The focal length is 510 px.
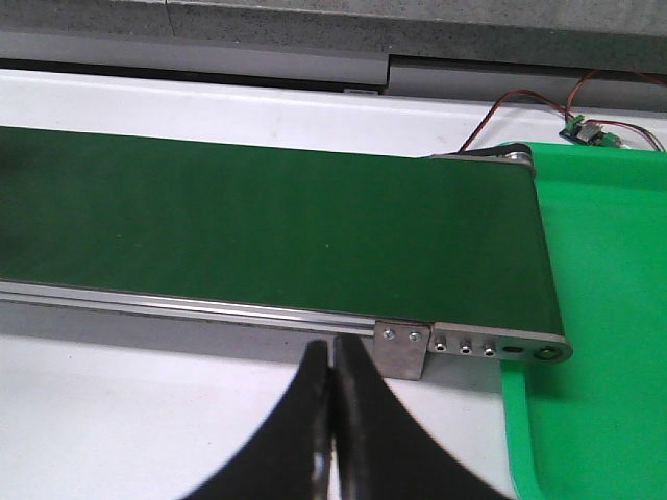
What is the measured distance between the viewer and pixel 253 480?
2.51 inches

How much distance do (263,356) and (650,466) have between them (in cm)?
25.2

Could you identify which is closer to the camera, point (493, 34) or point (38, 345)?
point (38, 345)

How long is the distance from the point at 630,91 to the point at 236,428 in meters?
0.498

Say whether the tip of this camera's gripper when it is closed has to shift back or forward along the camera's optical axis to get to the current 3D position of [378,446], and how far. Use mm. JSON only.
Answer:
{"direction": "back", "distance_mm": 45}

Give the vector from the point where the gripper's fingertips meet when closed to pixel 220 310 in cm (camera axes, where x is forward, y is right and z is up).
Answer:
(19.7, -7.0, -1.3)

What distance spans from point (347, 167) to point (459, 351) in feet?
0.529

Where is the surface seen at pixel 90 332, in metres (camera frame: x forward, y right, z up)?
(0.379, -0.176, -0.070)

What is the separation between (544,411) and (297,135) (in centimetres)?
33.5

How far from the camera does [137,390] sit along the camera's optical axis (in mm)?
350

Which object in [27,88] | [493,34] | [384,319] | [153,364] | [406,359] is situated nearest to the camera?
[384,319]

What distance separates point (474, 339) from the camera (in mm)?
298

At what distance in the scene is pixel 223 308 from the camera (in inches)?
12.32

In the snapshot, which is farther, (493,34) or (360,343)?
(493,34)

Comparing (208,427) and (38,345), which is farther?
(38,345)

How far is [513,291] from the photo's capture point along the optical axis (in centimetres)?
31.5

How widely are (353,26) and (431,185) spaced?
0.697ft

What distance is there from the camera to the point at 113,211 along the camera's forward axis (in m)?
0.360

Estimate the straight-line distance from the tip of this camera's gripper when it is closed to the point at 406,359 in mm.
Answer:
224

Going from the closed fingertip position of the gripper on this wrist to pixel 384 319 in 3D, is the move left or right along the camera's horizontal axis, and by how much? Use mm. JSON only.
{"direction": "right", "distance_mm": 29}

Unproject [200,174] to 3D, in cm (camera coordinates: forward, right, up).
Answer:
(38.5, -9.7, 4.8)

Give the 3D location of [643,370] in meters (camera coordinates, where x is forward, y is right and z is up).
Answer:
(0.349, 0.211, -0.089)

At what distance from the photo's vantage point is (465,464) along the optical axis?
0.317 metres

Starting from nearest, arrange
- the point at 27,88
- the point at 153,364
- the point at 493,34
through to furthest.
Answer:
the point at 153,364
the point at 493,34
the point at 27,88

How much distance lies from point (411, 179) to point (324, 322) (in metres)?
0.133

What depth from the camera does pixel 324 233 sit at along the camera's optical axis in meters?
0.348

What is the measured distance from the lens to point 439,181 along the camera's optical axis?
0.380m
